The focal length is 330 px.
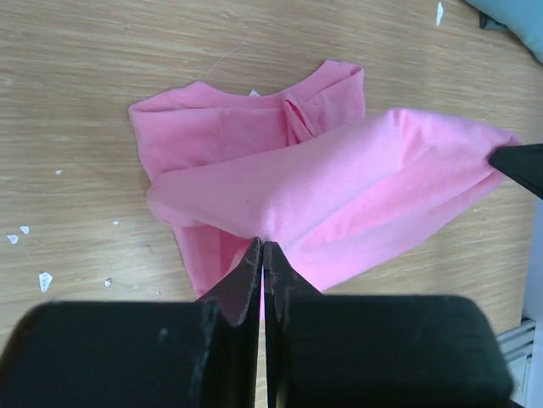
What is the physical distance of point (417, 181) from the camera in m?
0.230

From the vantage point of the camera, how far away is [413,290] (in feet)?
1.582

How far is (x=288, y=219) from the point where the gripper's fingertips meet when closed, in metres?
0.020

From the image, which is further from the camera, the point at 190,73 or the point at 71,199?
the point at 190,73

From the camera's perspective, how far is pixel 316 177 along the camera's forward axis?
17.9 centimetres

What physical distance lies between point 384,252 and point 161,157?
20.4cm

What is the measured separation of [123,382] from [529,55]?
0.710 meters

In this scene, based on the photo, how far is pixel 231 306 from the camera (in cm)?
7.7

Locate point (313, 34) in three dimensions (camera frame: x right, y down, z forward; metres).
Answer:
(0.044, -0.182, 0.352)

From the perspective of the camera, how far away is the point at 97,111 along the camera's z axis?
27.1 centimetres

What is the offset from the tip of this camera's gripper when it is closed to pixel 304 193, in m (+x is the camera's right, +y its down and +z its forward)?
(0.020, -0.025, 0.022)

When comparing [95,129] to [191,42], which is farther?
[191,42]

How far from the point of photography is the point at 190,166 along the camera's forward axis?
0.307 m

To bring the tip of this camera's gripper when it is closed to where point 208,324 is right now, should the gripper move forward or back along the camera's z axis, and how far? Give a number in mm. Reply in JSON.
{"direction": "back", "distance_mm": 113}

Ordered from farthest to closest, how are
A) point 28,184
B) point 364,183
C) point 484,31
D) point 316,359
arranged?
point 484,31 > point 28,184 > point 364,183 > point 316,359

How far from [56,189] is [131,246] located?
7.6 cm

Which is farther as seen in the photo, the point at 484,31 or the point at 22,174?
the point at 484,31

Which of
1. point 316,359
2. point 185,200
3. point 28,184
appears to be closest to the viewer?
point 316,359

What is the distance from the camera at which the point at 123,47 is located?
0.895 feet

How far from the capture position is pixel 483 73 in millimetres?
489

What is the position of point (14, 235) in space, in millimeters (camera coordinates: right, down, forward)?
(-200, 23, 256)

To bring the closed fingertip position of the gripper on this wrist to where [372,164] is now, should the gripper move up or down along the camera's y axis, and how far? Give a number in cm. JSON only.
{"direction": "up", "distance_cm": 4.3}

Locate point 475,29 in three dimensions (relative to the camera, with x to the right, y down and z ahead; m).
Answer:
(0.289, -0.251, 0.468)

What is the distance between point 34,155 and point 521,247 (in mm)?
740

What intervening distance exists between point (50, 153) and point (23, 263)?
9.0 centimetres

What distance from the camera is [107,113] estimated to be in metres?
0.274

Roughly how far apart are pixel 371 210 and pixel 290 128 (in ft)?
0.512
